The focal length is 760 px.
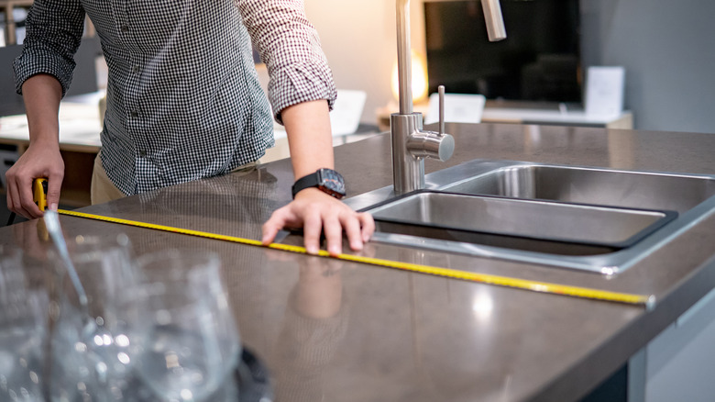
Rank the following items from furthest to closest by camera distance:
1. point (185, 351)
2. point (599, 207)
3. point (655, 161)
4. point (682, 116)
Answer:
point (682, 116), point (655, 161), point (599, 207), point (185, 351)

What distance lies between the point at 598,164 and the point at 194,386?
1.07m

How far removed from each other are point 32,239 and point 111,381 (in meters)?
0.62

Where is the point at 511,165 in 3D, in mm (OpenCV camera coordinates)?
(291, -67, 1438)

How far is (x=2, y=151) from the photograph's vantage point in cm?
318

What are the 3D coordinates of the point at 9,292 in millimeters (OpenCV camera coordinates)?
(-250, 66, 546)

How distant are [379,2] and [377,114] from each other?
761 mm

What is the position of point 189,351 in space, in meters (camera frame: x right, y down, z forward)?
(-0.11, 0.10, 0.51)

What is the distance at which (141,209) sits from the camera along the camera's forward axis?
1.22 metres

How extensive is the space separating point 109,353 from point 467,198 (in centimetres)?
76

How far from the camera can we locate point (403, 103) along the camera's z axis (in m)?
1.25

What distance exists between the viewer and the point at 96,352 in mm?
555

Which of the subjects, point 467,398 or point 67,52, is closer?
point 467,398

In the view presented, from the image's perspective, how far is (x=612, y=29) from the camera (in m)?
4.34

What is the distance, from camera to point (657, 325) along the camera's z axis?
0.74 m

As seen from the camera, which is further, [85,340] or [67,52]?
[67,52]

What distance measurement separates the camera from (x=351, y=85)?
5496 millimetres

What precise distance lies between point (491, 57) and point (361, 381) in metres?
4.33

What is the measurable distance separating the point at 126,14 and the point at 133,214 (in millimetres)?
391

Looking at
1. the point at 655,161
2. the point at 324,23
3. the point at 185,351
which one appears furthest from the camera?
the point at 324,23

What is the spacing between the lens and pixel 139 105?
1.43 metres

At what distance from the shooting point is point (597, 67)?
14.4 ft

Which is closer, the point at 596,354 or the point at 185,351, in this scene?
the point at 185,351
